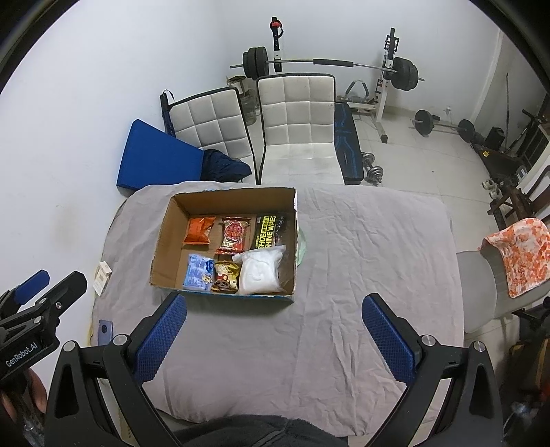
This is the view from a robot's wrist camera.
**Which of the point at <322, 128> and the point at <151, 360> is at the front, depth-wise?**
point at <151, 360>

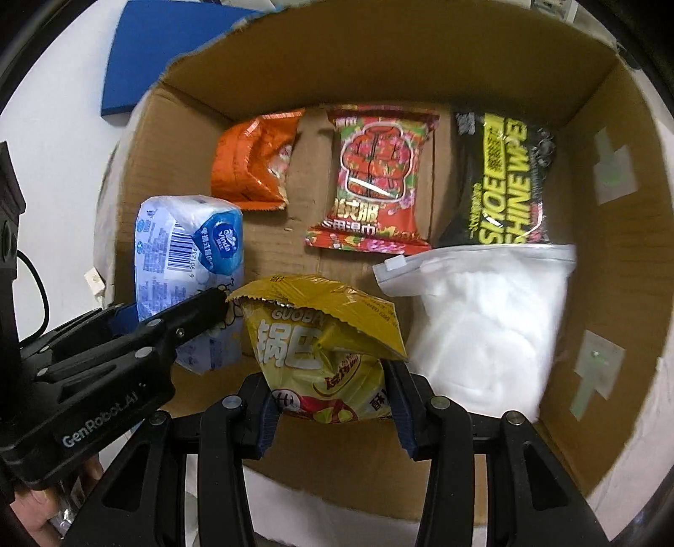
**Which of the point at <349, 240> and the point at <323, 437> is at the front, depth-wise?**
point at <323, 437>

